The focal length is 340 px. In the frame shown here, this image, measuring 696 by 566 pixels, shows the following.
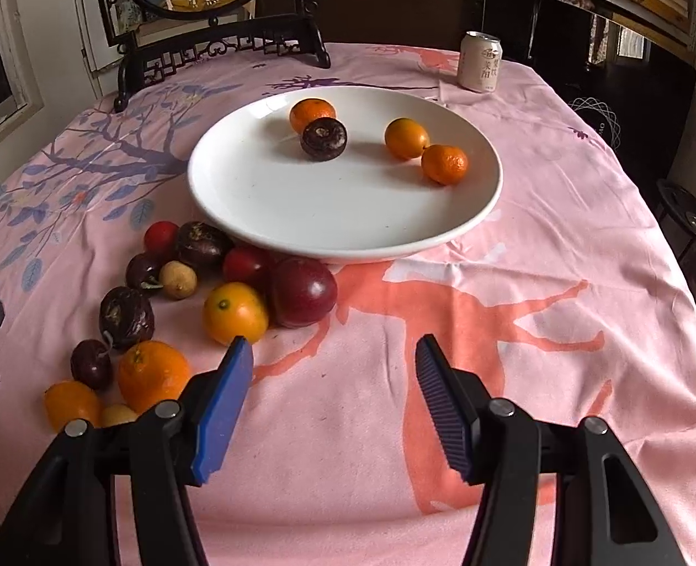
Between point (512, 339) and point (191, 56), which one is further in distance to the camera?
point (191, 56)

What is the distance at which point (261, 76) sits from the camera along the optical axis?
459 millimetres

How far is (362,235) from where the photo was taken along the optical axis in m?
0.23

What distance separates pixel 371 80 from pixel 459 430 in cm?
48.7

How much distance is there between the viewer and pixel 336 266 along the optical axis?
221 mm

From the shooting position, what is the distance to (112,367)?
6.49 inches

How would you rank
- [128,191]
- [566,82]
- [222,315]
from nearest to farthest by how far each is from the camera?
[222,315], [128,191], [566,82]

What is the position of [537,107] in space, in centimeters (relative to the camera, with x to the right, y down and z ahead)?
(28.3, -25.0, 39.3)

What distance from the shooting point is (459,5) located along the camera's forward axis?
32.27 inches

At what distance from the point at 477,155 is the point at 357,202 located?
4.58 inches

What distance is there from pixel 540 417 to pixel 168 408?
0.17m

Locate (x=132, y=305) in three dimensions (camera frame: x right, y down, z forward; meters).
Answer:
(-0.129, 0.016, 0.175)

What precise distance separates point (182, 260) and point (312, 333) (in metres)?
0.09

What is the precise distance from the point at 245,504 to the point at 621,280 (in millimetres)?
291

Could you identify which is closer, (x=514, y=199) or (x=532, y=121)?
(x=514, y=199)

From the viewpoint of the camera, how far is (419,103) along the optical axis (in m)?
0.32

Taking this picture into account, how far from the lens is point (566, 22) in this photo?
1626 mm

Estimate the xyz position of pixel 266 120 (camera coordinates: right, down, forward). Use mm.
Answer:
(-84, -167, 315)

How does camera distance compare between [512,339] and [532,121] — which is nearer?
[512,339]

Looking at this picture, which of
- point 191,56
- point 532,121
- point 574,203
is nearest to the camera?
point 574,203

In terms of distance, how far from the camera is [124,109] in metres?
0.44

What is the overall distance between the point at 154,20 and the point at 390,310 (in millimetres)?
1678

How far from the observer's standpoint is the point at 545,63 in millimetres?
2070
